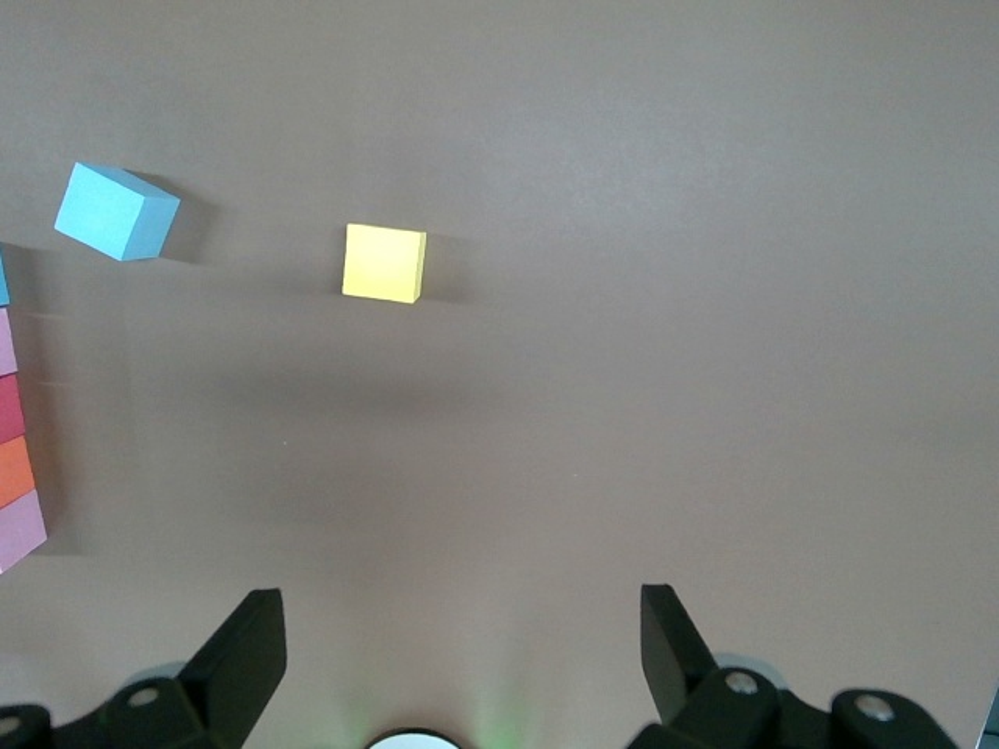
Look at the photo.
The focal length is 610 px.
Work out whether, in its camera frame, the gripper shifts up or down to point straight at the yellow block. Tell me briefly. Looks like up.
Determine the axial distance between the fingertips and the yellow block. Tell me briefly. 0.366m from the fingertips.
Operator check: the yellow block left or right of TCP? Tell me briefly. Going by the photo, left.
